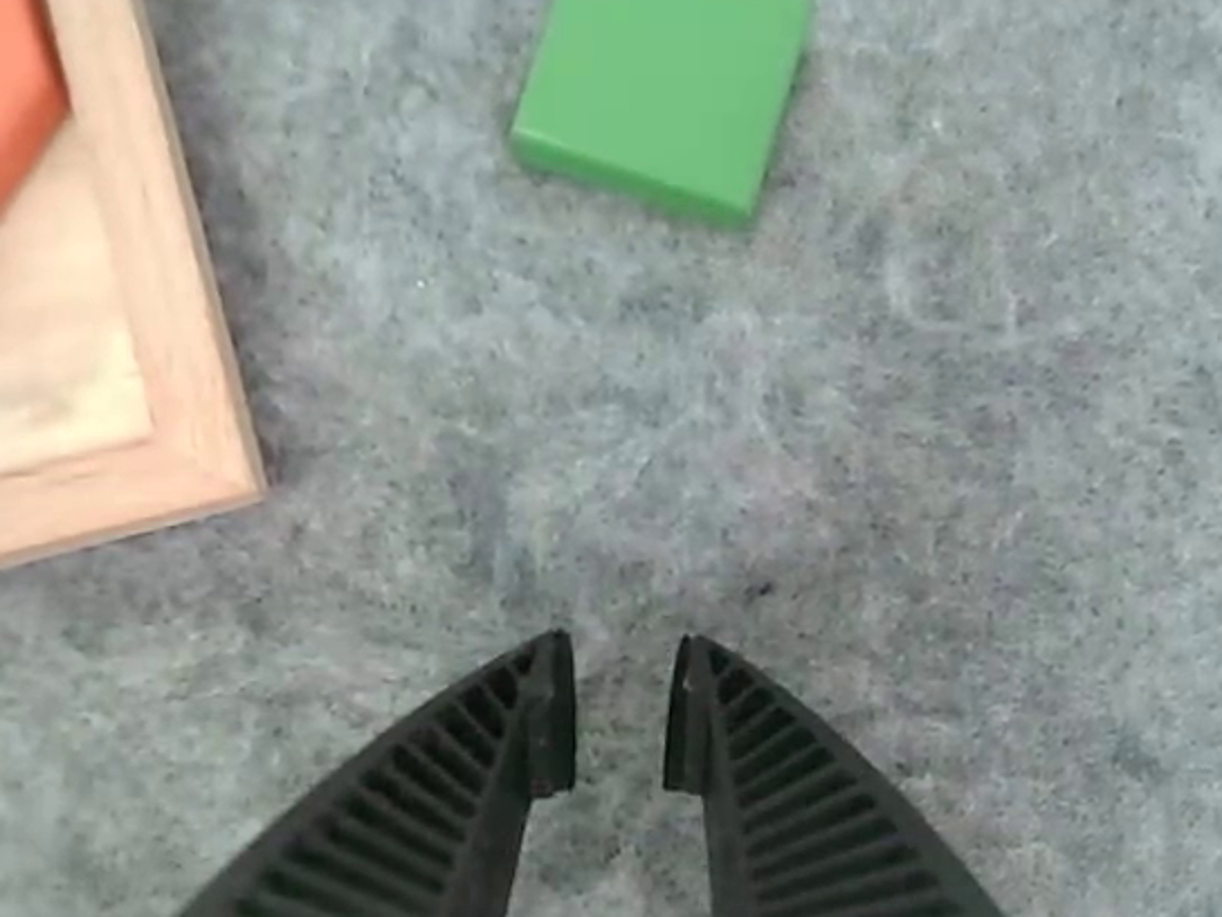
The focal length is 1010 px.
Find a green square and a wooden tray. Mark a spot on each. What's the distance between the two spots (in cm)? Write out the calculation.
Green square: at (661, 79), depth ≈ 14.3 cm
Wooden tray: at (77, 401), depth ≈ 13.4 cm
Offset across the image ≈ 9.0 cm
Depth offset = 14.3 - 13.4 = 0.9 cm
Straight-line distance = √(offset across the image² + depth offset²) = √(9.0² + 0.9²) = 9.0 cm
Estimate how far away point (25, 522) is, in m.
0.126
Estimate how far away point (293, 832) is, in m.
0.089
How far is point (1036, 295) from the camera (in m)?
0.160
